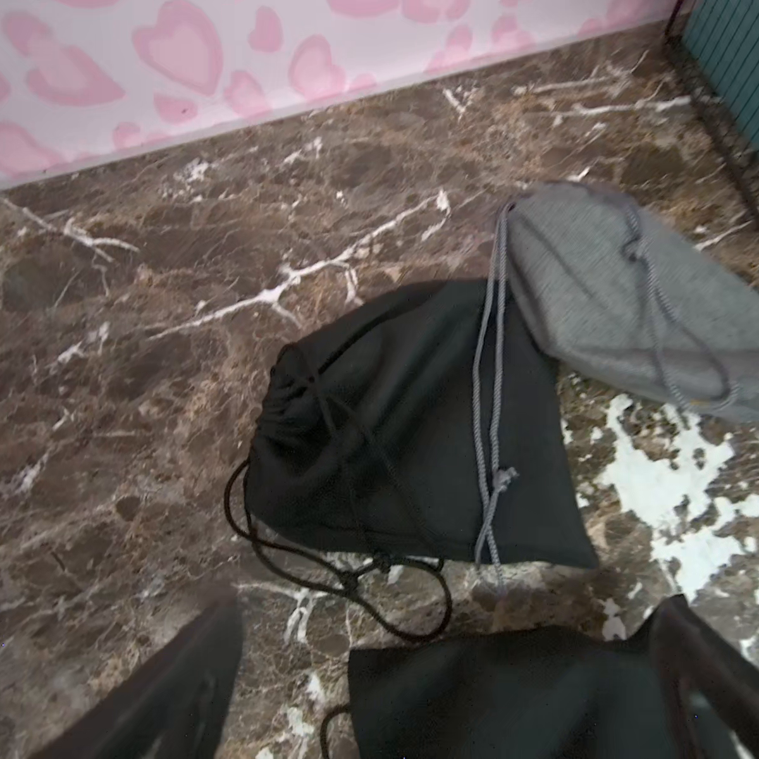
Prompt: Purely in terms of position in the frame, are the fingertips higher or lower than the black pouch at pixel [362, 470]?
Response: lower

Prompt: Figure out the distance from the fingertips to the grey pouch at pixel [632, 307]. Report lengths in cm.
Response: 20.2

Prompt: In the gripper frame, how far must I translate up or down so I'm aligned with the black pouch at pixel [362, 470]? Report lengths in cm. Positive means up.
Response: -5.9

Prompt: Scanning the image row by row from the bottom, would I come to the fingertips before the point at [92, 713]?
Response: no

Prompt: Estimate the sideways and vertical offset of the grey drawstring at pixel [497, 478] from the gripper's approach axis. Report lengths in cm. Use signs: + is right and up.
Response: 2.9, -6.1

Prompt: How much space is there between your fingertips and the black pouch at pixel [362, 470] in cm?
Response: 14.5

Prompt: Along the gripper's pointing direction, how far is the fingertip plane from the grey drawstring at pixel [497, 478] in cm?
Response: 12.0

